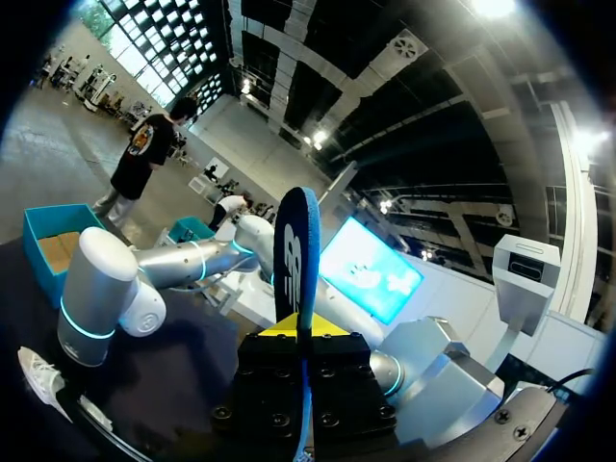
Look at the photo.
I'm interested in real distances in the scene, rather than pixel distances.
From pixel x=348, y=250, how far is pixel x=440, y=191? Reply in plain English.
I'd say 5.04 m.
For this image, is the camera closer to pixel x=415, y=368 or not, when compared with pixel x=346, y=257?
yep
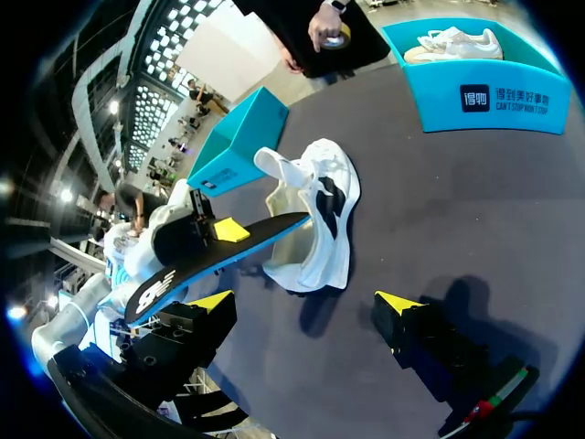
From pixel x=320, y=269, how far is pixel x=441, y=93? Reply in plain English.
I'd say 0.32 m.
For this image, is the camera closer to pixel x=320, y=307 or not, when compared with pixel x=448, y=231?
nope
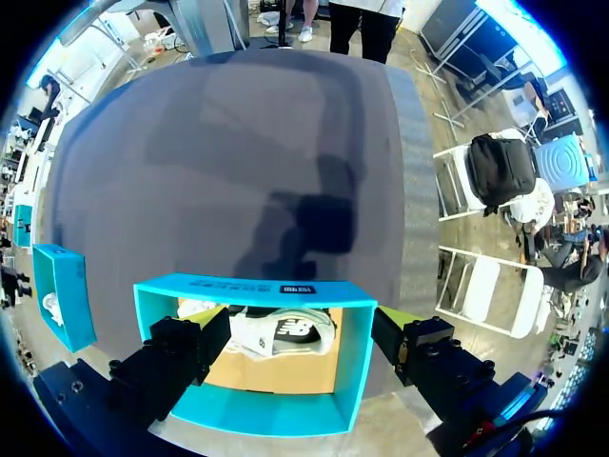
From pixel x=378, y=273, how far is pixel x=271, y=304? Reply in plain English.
I'd say 0.25 m.
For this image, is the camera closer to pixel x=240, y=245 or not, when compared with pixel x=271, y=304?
nope
